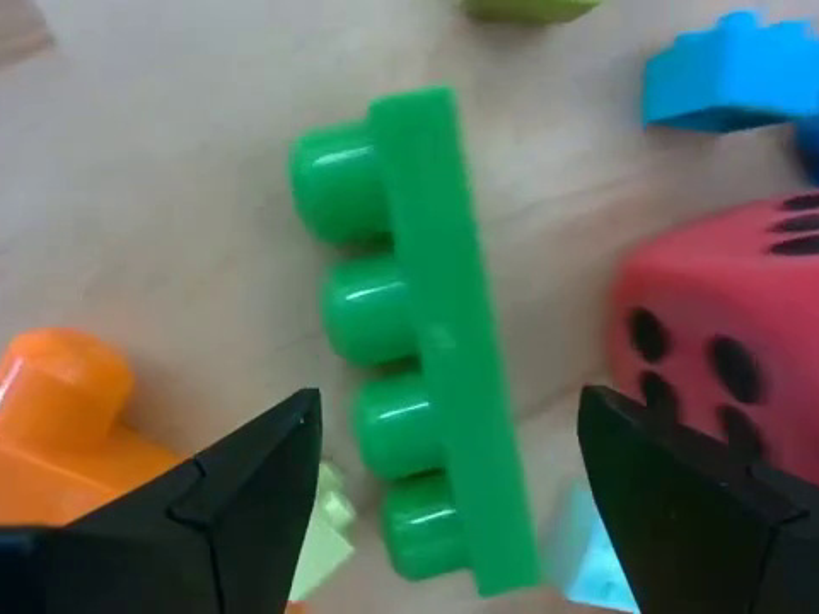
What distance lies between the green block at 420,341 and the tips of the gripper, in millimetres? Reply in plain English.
Straight-line range from the fingertips to the green block at 420,341: 21 millimetres.

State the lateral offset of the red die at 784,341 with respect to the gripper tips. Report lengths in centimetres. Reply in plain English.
Measured sideways from the fingers, the position of the red die at 784,341 is 6.5 centimetres right.

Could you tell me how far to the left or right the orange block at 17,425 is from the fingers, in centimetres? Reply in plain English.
The horizontal offset in the image from the tool tip to the orange block at 17,425 is 9.0 centimetres left.

